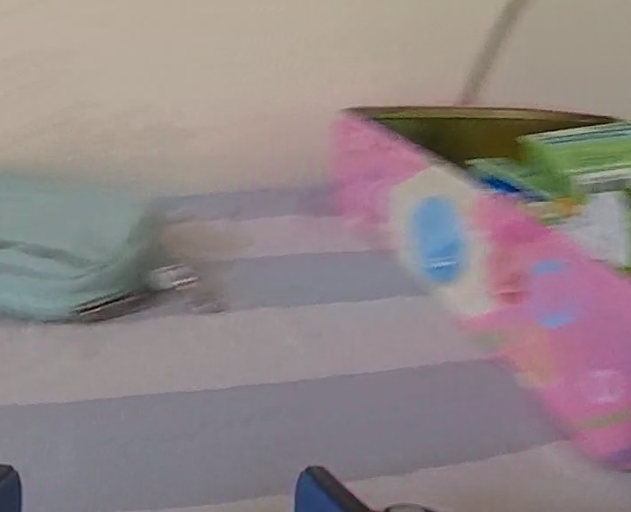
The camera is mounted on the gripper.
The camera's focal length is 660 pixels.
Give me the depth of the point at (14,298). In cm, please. Somewhere near 28.1 centimeters.
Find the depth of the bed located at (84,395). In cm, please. 23.8 centimeters.
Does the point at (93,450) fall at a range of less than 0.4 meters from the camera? Yes
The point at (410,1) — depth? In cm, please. 46.0 centimeters.
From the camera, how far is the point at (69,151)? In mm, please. 419 millimeters from the camera.
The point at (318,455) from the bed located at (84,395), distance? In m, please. Just about 0.094 meters.
